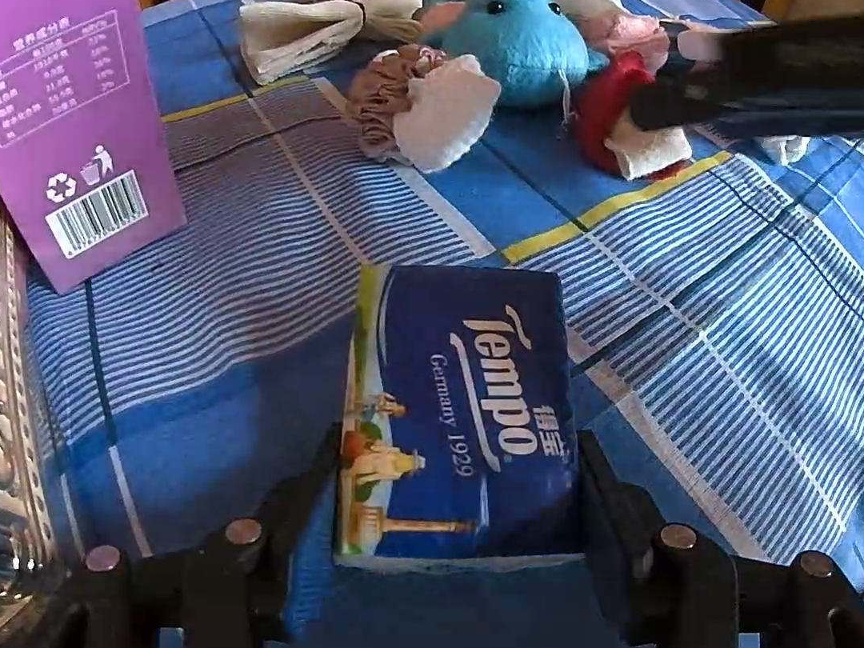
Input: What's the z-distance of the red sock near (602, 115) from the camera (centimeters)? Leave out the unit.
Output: 19.4
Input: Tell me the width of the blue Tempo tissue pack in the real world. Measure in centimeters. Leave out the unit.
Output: 4.9
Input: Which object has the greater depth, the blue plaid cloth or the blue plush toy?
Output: blue plush toy
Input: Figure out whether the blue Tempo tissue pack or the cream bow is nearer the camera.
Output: blue Tempo tissue pack
